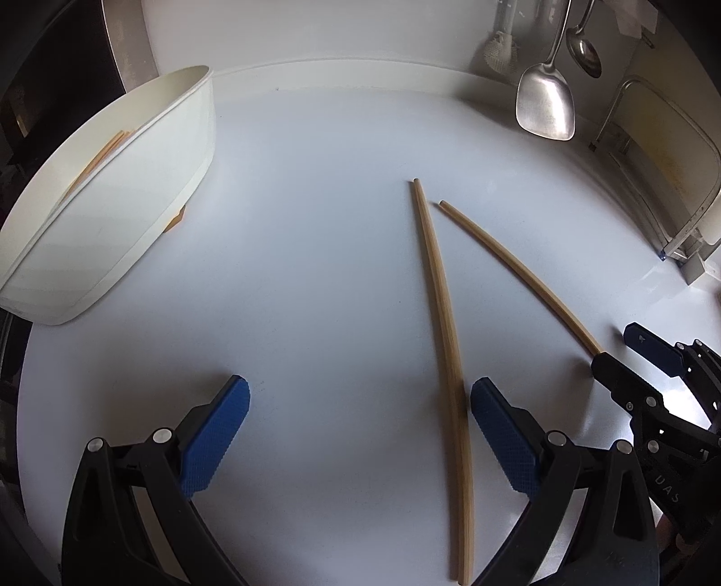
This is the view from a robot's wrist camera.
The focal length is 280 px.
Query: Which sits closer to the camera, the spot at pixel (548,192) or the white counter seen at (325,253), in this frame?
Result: white counter seen at (325,253)
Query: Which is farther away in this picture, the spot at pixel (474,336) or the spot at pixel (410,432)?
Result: spot at pixel (474,336)
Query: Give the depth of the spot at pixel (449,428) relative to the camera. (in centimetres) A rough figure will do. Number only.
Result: 11
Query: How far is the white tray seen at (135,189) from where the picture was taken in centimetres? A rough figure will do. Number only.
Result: 10
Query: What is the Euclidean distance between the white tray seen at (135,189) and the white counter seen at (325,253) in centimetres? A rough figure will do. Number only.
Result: 12
